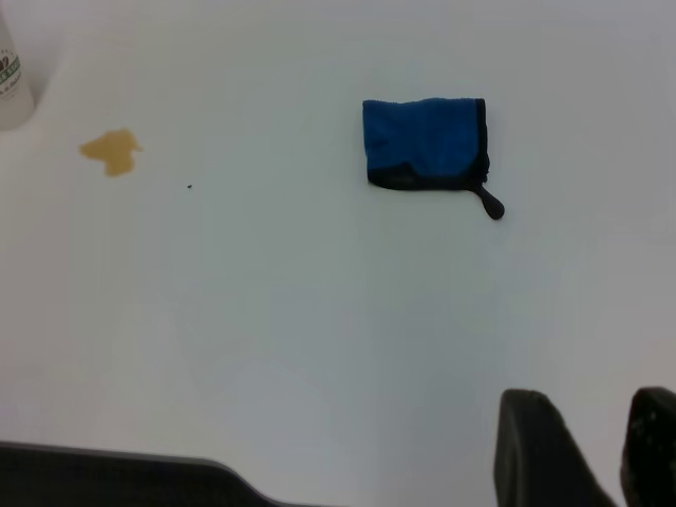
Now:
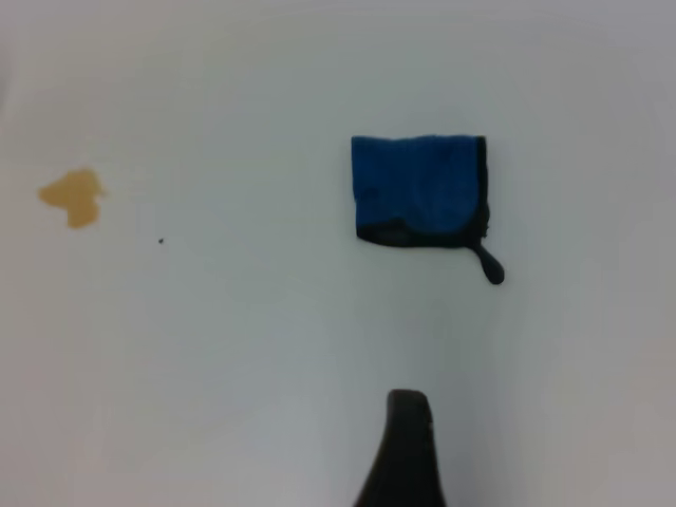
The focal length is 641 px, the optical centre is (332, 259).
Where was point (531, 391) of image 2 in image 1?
[534, 307]
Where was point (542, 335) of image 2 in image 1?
[542, 261]
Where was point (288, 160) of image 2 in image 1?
[305, 122]
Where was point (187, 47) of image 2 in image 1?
[216, 37]
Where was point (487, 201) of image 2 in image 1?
[487, 152]
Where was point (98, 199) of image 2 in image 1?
[134, 152]
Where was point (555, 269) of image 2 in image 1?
[551, 207]
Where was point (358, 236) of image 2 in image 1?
[369, 180]
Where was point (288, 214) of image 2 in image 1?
[305, 165]
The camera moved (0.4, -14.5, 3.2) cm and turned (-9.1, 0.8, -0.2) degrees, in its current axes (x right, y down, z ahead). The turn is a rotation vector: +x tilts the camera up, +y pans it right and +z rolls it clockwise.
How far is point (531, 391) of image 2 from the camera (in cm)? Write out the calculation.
In image 1: (534, 307)
Lens distortion: small
Without the rotation = (534, 307) rotated by (9.1, -0.8, 0.2) degrees = (524, 206)
Disparity in y = 206 − 391 = -185 px
Pixels from centre = 206 − 259 = -53 px
Depth = (focal length × move down − pixels from centre × move ahead) ÷ disparity = (641 × (-14.5) − (-53) × 3.2) ÷ (-185) = (-9294.5 − (-169.6)) ÷ (-185) = -9124.9 ÷ (-185) = 49.3 cm
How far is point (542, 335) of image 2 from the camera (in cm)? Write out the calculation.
In image 1: (542, 261)
Lens distortion: small
Without the rotation = (542, 261) rotated by (9.1, -0.8, 0.2) degrees = (535, 159)
Disparity in y = 159 − 335 = -176 px
Pixels from centre = 159 − 259 = -100 px
Depth = (focal length × move down − pixels from centre × move ahead) ÷ disparity = (641 × (-14.5) − (-100) × 3.2) ÷ (-176) = (-9294.5 − (-320)) ÷ (-176) = -8974.5 ÷ (-176) = 51.0 cm
